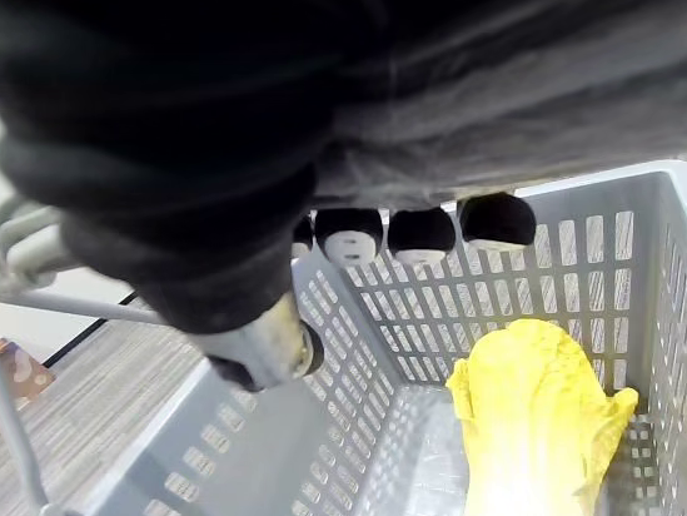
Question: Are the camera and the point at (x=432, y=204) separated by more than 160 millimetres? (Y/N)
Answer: N

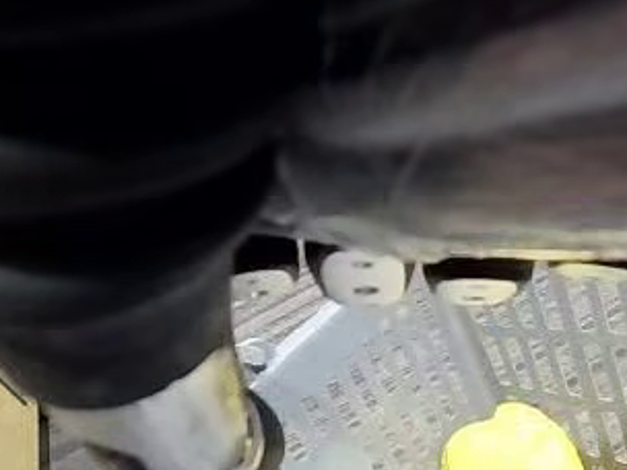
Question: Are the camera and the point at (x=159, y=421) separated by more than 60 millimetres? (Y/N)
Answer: Y

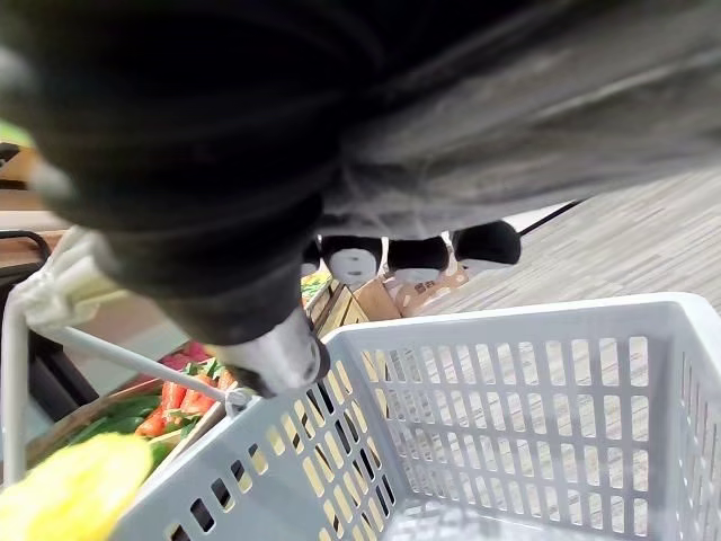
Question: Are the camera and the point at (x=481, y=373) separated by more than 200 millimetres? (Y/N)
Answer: Y

